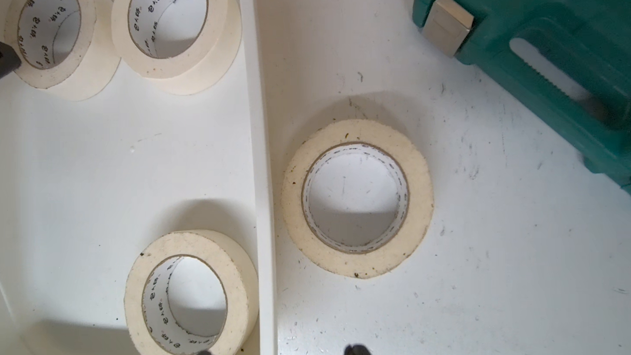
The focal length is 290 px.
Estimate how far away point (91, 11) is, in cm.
28.3
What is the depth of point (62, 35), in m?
0.34
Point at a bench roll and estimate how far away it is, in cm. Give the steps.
Location: (358, 262)
Edges: (304, 254), (411, 141)
Apparent size = sqrt((411 - 304)^2 + (254 - 141)^2) = 156 px
Real size: about 11.3 cm
Distance from the camera = focal length * real size / apparent size = 290 * 11.3 / 156 = 21.0 cm
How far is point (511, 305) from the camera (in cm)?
23.2
